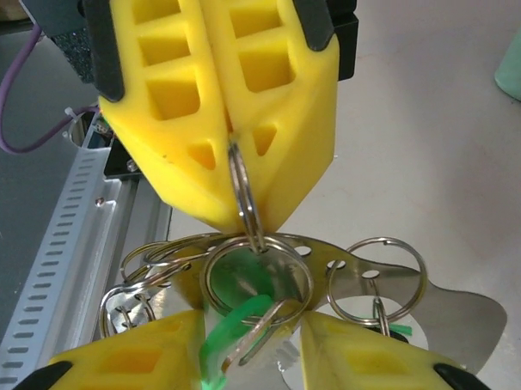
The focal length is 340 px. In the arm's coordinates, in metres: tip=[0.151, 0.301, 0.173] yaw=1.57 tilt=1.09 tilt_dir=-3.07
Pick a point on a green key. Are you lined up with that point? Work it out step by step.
Green key: pixel (233, 339)
Going straight down, the gripper lands at: (253, 326)
Gap right in the picture ≈ -0.005 m
Gap up in the picture ≈ -0.004 m
Picture right, in the arm's axes = (cos(yaw), sin(yaw)) = (cos(1.57), sin(1.57)) = (0.001, 1.000)
Picture up, in the arm's axes = (-sin(yaw), cos(yaw)) = (-1.000, 0.001)
Move = gap right × picture right + gap up × picture up = -0.005 × (0.001, 1.000) + (-0.004) × (-1.000, 0.001) = (0.004, -0.005) m
New position = tip + move = (0.151, 0.301) + (0.004, -0.005) = (0.155, 0.296) m
Length of the move = √(0.004² + (-0.005)²) = 0.006 m
Lined up (within 0.02 m)? 0.006 < 0.02, so yes
